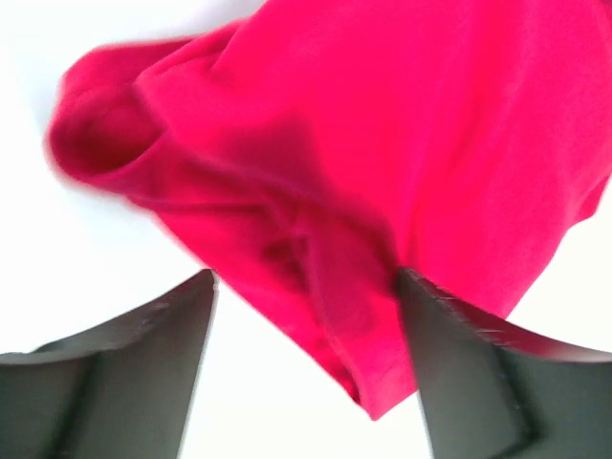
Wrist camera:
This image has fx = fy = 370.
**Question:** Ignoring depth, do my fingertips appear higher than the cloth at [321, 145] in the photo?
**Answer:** no

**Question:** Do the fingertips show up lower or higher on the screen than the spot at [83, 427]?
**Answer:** higher

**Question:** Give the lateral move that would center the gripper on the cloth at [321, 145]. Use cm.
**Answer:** right by 0.7 cm

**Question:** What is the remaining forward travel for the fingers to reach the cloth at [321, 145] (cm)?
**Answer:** 1.9 cm

